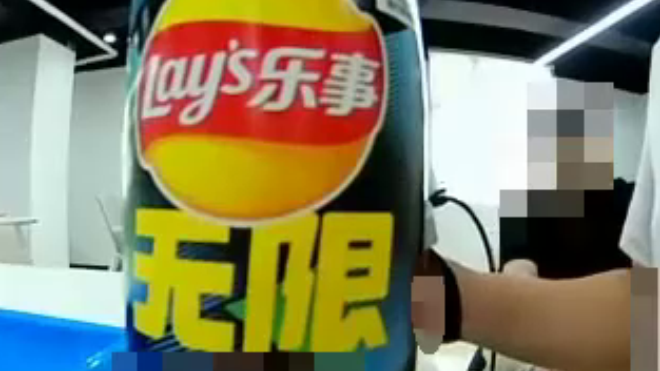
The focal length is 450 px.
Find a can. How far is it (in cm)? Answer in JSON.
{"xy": [277, 49], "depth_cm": 6.3}
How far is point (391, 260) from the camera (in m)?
0.073
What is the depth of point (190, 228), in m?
0.070
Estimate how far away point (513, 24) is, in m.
3.340
